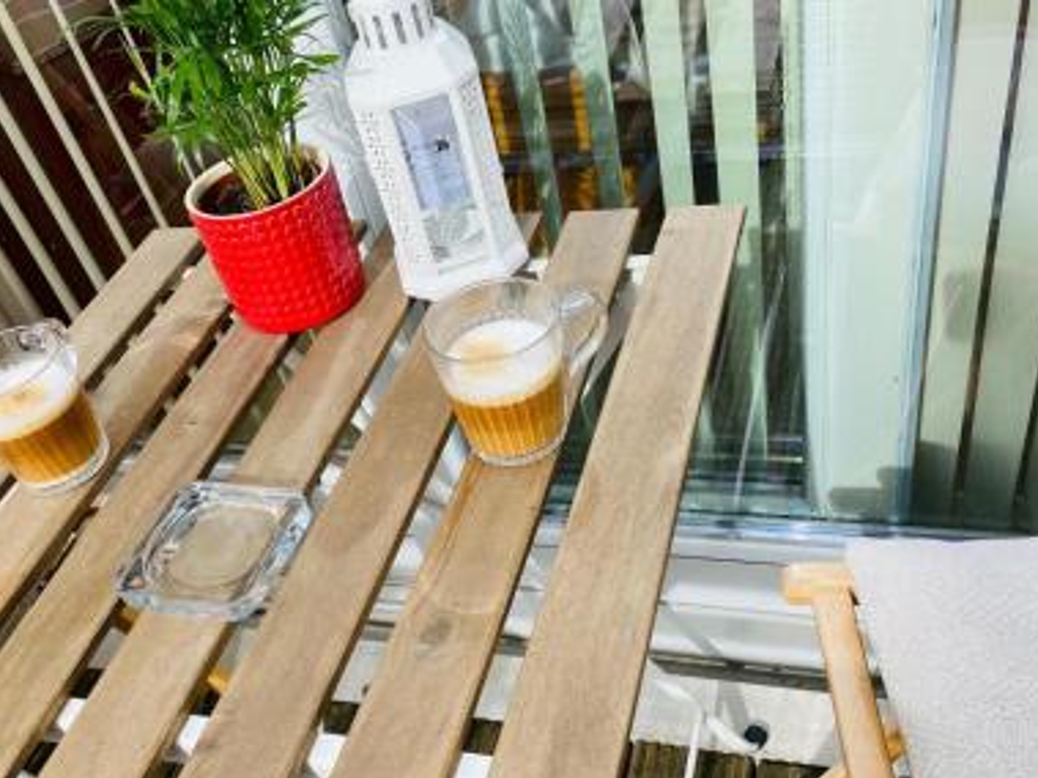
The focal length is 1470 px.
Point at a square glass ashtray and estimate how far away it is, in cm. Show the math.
Position in the image: (217, 551)
Edge pixels: (121, 598), (308, 505)
Size in the image = sqrt((308 - 121)**2 + (598 - 505)**2) = 209 px
Physical size ~ 13.4 cm
Distance from the camera = focal length * physical size / size in the image = 1470 * 13.4 / 209 = 94.2 cm
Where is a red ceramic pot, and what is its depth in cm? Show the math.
Position in the image: (283, 253)
Edge pixels: (187, 190), (354, 299)
Size in the image = sqrt((354 - 187)**2 + (299 - 190)**2) = 199 px
Physical size ~ 14.1 cm
Distance from the camera = focal length * physical size / size in the image = 1470 * 14.1 / 199 = 104.2 cm
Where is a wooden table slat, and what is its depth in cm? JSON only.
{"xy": [603, 582], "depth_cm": 87.1}
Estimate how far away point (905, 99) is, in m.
1.08
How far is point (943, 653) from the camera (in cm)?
92.5
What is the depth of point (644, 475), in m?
0.93
